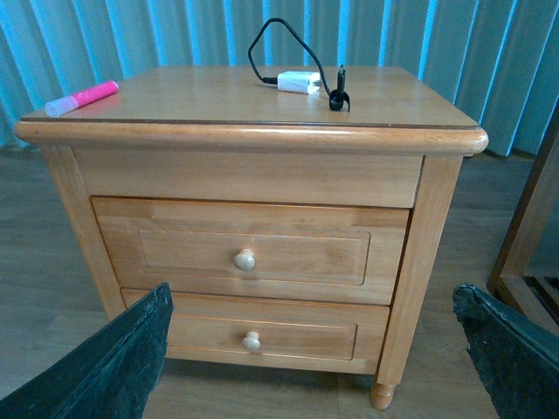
Which has the larger depth value, pixel column 214, row 338 or pixel column 314, row 77? Answer in a sentence. I'd go with pixel column 214, row 338.
Determine whether pixel column 207, row 406 or pixel column 406, row 180 is closer to the camera. Answer in a sentence. Pretty sure it's pixel column 406, row 180.
What depth would a depth sensor at the camera report for pixel column 256, row 199? Round it. Tell me briefly. Around 0.39 m.
Pixel column 417, row 234 and pixel column 7, row 211: which of them is farther from the lens? Tell me briefly. Looks like pixel column 7, row 211.
